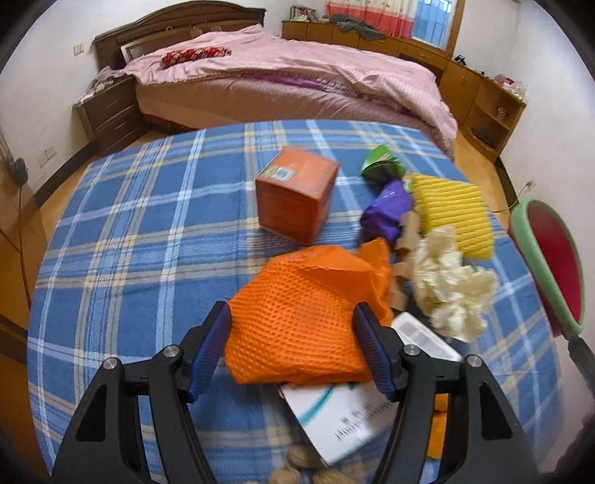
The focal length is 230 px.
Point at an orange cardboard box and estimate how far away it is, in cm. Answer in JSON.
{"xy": [296, 194], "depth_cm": 13.4}
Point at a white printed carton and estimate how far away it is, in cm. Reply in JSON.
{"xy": [335, 421], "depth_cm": 8.0}
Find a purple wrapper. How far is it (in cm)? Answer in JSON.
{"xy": [387, 212], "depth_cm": 16.0}
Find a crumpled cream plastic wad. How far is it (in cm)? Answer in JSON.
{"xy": [450, 287], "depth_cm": 11.1}
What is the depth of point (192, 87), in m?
0.87
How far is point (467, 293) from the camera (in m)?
0.11
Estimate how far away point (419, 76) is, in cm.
95.9
